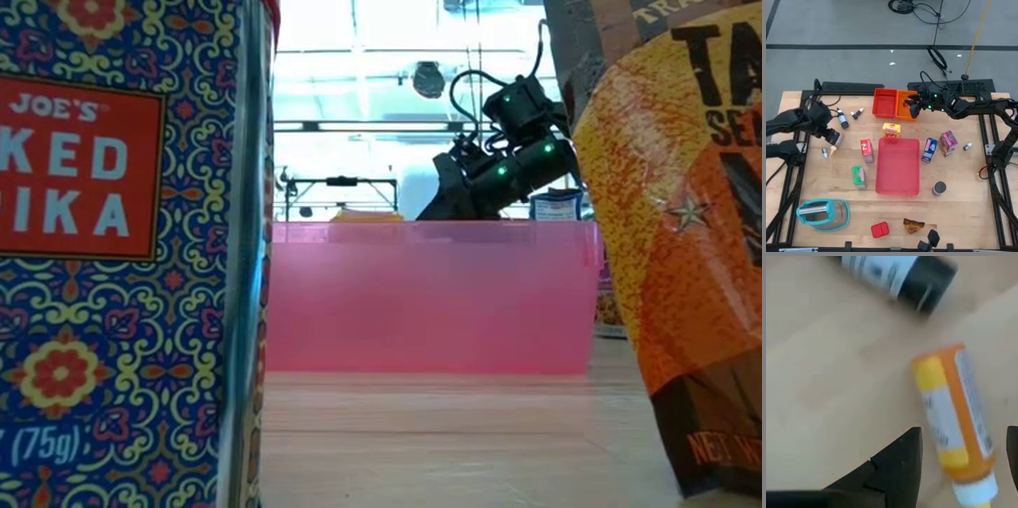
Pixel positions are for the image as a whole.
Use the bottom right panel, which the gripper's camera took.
Give me the direct distance from the orange squeeze bottle located at <955, 424> to the dark bottle located at <890, 265>. Use cm.
Answer: 9.0 centimetres
Which one's nearer, the point at <774, 353> or the point at <938, 258>?
Answer: The point at <938, 258>
Is the dark bottle located at <890, 265> nearer to the point the photo was taken from than the point at <921, 356>?
Answer: Yep
which one closer to camera, the orange squeeze bottle located at <955, 424> or the point at <916, 406>?
Answer: The orange squeeze bottle located at <955, 424>
